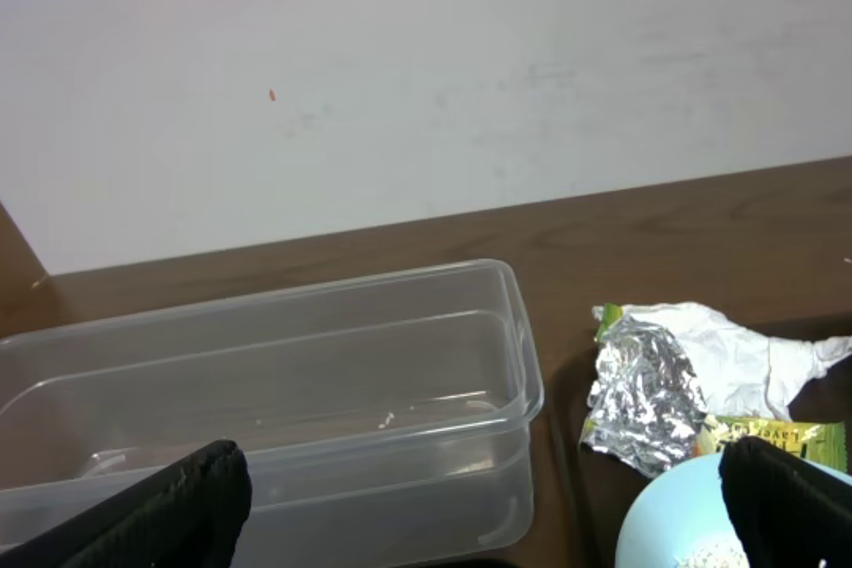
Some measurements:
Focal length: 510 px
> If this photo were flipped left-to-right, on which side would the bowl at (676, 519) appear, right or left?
Left.
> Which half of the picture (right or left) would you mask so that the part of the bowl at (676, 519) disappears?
Right.
